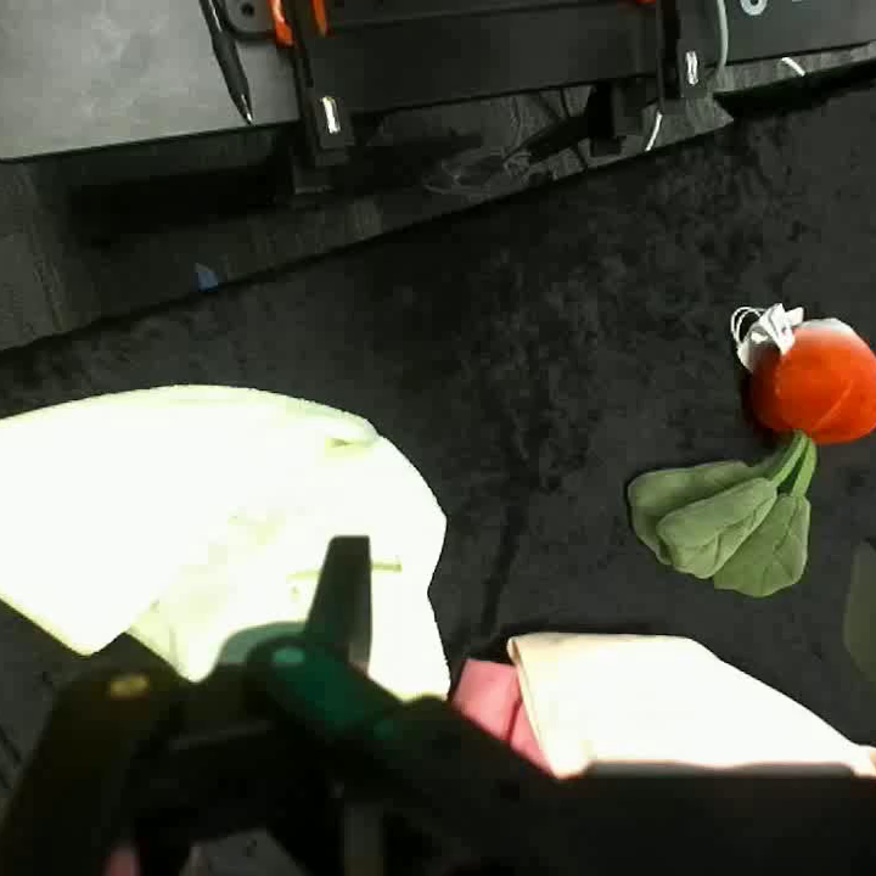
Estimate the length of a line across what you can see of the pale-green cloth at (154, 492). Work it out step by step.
True size ≈ 14.4 cm
Opposite edges: (142, 643), (163, 387)
Size in pixels = √((163 - 142)² + (643 - 387)²) = 257 px
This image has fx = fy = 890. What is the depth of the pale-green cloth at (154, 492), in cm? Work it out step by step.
Depth = focal length × true size / size in pixels = 890 × 14.4 / 257 = 49.9 cm
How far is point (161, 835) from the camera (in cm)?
10.7
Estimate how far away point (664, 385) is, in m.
0.575
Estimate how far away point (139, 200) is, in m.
1.294
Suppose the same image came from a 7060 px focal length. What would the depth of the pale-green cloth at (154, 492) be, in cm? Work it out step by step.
Depth = focal length × true size / size in pixels = 7060 × 14.4 / 257 = 395.6 cm
